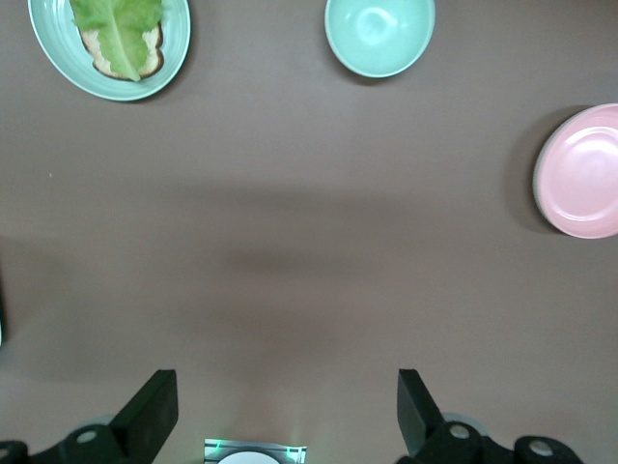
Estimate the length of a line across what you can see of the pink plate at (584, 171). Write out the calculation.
Actual size ~ 18.7 cm
Edge pixels: (575, 115), (575, 236)
Apparent size = 236 - 115 = 121 px
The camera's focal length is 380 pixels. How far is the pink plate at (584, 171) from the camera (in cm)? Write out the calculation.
Distance from the camera = focal length * actual size / apparent size = 380 * 18.7 / 121 = 58.7 cm
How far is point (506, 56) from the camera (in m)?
0.52
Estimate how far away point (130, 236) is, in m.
0.59
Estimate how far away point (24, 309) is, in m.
0.62
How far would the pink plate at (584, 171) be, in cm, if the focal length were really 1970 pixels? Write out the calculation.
Distance from the camera = focal length * actual size / apparent size = 1970 * 18.7 / 121 = 304.5 cm
